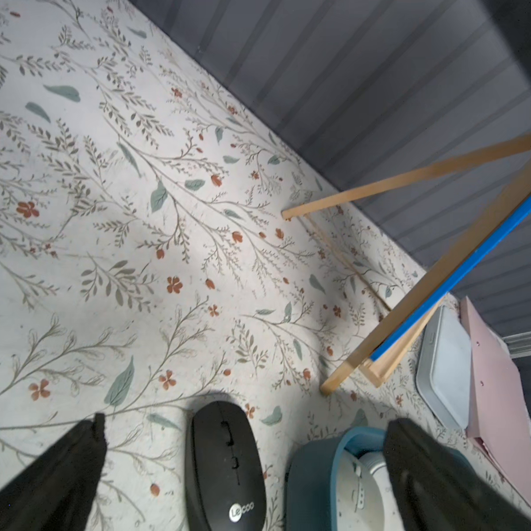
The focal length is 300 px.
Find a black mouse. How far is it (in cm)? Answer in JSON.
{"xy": [225, 482], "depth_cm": 21.1}
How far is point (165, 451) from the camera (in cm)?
22.2
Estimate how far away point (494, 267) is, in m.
0.636
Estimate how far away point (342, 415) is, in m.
0.337
